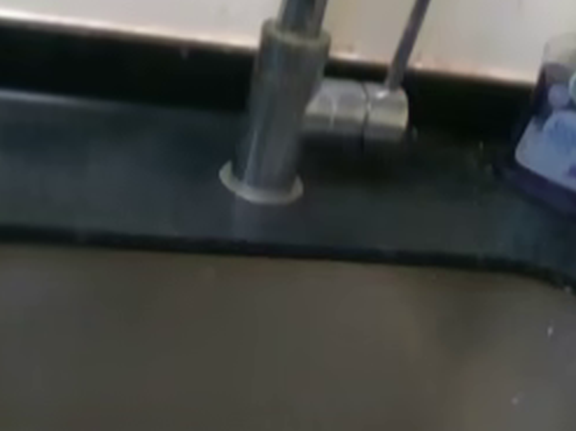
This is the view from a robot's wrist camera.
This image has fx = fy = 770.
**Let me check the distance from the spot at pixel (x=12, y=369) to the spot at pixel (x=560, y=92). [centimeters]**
~35.3 cm

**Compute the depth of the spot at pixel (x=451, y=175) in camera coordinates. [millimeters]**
~497 mm

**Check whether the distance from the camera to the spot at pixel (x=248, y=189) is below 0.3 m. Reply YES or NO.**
NO

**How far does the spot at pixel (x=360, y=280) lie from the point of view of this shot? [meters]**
~0.411 m

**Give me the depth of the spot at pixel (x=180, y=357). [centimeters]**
~40.9 cm

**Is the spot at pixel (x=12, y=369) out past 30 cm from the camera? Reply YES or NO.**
YES

